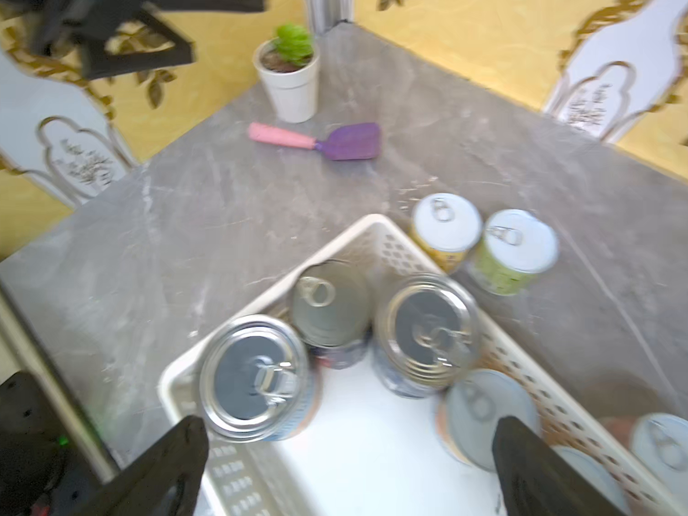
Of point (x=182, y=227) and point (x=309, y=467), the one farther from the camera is point (x=182, y=227).
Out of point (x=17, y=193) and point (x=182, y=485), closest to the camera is point (x=182, y=485).
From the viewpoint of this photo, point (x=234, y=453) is 284 millimeters away.
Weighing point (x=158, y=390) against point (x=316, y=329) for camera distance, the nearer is point (x=316, y=329).
